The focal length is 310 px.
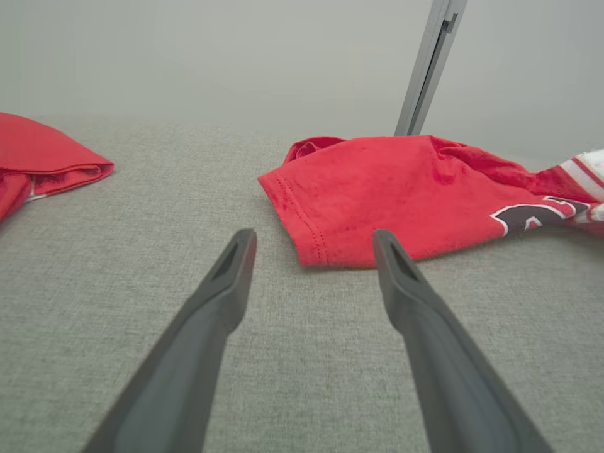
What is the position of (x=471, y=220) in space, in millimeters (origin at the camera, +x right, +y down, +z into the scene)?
(122, -4, 212)

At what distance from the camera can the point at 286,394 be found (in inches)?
5.66

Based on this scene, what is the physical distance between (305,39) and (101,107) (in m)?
0.469

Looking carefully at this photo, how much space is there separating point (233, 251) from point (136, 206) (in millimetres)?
174

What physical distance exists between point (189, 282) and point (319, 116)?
1.848 feet

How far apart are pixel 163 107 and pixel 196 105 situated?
74mm

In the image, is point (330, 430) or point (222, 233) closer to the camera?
point (330, 430)

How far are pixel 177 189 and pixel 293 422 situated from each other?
192 millimetres

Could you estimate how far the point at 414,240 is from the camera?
20.5cm

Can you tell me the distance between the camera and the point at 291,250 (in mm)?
209

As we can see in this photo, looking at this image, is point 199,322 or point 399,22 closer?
point 199,322

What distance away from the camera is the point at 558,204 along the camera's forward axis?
0.219 m

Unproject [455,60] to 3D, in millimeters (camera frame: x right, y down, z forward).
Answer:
(314, -340, 590)

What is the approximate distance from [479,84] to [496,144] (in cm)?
15.8

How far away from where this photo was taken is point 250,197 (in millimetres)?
253

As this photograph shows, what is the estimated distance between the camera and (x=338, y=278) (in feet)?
0.636

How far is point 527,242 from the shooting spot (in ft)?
0.761

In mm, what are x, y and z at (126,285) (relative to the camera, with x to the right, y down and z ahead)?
(-99, 34, 181)

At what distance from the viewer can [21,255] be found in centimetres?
19.4

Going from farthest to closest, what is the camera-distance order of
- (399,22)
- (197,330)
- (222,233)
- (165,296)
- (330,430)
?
(399,22) > (222,233) > (165,296) > (330,430) > (197,330)

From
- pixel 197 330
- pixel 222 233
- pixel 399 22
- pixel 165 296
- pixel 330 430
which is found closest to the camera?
pixel 197 330

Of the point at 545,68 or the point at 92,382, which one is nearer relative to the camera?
the point at 92,382

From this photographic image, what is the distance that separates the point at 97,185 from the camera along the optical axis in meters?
0.252
